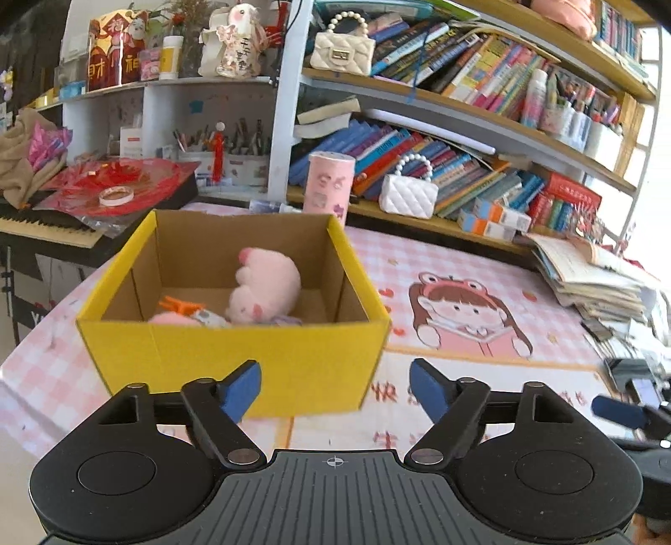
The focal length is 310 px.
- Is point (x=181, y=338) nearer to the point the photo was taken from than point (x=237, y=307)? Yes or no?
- yes
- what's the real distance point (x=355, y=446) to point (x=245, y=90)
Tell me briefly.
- Straight line: 96.8 cm.
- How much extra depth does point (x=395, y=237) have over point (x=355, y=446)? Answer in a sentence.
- My estimate is 42.2 cm.
